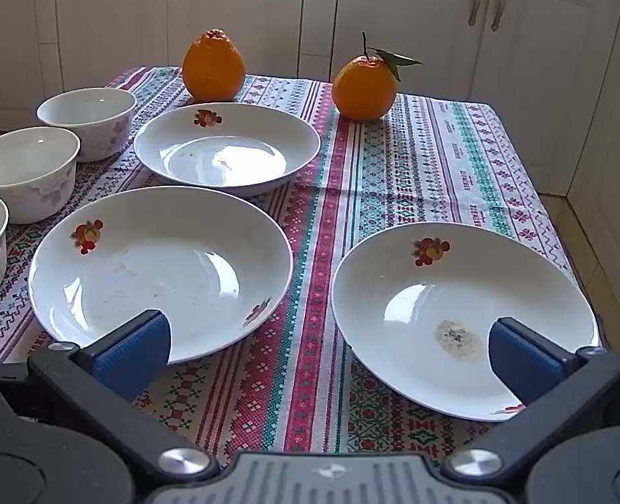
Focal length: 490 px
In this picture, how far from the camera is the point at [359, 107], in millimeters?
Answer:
574 millimeters
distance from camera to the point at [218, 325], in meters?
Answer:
0.32 meters
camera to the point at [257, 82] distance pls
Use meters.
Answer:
0.68 meters
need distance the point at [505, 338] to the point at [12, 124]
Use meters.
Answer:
1.76 meters
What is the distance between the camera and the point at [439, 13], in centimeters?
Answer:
110 centimeters
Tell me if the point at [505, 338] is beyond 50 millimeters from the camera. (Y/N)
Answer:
Y
